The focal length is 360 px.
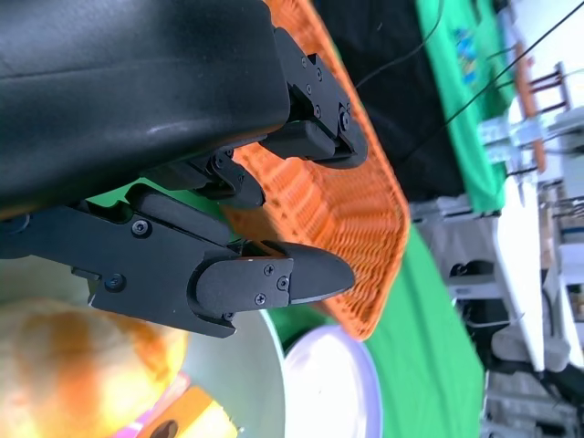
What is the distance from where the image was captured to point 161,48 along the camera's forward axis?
6.2 cm

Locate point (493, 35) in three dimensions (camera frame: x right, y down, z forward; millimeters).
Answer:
(653, -618, 1186)

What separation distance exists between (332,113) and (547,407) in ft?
10.326

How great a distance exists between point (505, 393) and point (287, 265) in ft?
10.674

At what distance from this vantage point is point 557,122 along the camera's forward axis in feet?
4.211

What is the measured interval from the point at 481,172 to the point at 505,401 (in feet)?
8.335

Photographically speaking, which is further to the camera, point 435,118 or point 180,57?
point 435,118

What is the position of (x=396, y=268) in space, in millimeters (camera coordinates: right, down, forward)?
(104, 52, 381)

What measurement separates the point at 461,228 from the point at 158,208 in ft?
9.857

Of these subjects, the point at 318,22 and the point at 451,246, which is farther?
the point at 451,246

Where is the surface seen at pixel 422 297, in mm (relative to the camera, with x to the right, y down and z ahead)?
(214, 134, 615)

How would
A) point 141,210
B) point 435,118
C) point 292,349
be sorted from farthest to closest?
point 435,118, point 292,349, point 141,210

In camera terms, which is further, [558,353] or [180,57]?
[558,353]

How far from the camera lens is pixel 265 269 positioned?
10.3 cm

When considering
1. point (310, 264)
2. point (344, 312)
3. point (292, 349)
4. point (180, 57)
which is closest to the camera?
point (180, 57)

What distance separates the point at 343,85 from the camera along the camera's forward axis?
1.214 feet

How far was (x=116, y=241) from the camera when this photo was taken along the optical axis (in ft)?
0.260

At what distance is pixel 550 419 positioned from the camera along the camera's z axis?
93.51 inches

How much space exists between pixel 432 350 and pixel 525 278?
75.6 centimetres

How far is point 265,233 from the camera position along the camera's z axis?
11.72 inches

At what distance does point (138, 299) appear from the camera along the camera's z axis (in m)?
0.084

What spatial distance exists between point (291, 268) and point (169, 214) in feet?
0.127

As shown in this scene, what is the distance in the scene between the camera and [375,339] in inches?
19.05
